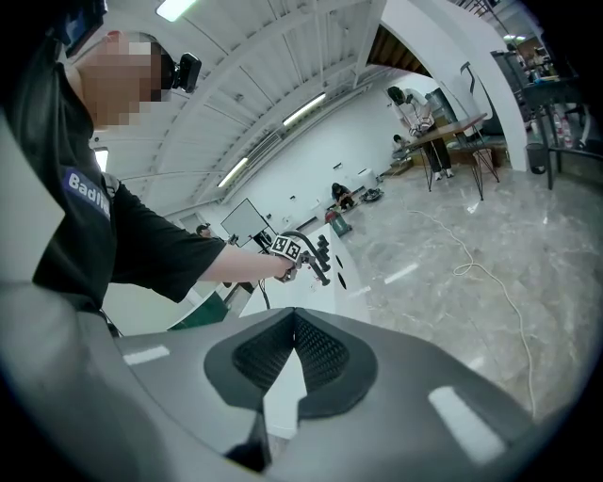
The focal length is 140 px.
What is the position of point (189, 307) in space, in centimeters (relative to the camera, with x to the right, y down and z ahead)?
(-258.7, 166.5, 270.6)

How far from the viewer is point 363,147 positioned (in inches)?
149.00

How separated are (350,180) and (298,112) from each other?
2563mm

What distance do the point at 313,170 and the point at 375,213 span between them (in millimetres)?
2809

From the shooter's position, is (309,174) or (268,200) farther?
(268,200)

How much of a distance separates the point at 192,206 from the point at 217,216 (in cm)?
97.1

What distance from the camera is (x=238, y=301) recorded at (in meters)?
3.080

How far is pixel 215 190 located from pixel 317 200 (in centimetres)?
341.9

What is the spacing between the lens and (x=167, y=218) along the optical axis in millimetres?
3032

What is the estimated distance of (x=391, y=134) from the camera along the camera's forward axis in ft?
11.197

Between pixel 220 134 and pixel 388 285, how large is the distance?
363.6 cm

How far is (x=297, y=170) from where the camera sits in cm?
442.5

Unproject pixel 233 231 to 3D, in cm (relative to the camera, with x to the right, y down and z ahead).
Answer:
(-188.7, -19.1, 390.3)

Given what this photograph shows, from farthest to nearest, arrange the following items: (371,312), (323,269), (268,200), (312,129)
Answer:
(268,200) → (312,129) → (371,312) → (323,269)

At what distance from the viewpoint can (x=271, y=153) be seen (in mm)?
4007

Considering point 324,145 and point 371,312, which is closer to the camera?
point 371,312

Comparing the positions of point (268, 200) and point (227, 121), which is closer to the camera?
point (227, 121)

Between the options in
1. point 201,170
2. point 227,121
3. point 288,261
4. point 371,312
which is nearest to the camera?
point 288,261

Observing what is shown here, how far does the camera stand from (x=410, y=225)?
1432 millimetres

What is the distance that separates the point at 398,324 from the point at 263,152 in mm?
4621

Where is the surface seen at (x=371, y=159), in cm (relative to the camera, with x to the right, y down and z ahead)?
(231.8, -247.8, 388.2)

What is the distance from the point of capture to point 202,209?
13.527 ft

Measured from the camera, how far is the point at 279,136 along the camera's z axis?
137.79 inches
